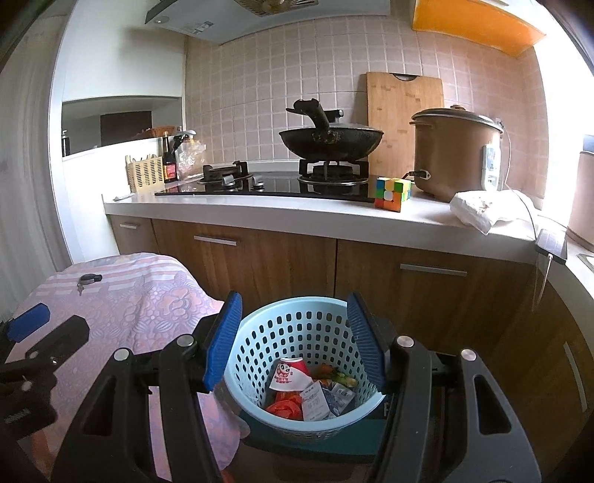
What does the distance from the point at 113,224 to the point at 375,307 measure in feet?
3.473

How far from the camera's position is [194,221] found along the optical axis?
0.540m

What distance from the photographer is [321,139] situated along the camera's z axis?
0.511 meters

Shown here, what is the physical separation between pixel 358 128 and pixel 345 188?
15.6 centimetres

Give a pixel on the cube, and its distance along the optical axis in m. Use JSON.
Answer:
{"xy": [392, 192], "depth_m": 0.382}

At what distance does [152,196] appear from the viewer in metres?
0.678

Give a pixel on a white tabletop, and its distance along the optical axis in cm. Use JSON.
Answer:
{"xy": [297, 219], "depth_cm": 43.1}

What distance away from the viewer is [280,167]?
100.7cm

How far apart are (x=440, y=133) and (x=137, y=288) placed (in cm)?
75.7

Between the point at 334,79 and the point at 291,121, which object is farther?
the point at 291,121

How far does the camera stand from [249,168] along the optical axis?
3.509 ft

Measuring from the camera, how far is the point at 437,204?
0.447 meters

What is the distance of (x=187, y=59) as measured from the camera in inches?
36.57

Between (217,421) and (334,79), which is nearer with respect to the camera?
(217,421)

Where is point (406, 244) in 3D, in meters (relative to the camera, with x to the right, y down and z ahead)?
(0.192, 0.005, 0.370)

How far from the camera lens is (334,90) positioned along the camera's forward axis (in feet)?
2.607

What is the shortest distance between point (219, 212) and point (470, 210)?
502 mm

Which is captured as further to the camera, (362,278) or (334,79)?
(334,79)

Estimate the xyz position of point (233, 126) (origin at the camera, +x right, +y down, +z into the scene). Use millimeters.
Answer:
(-316, -578, 1017)
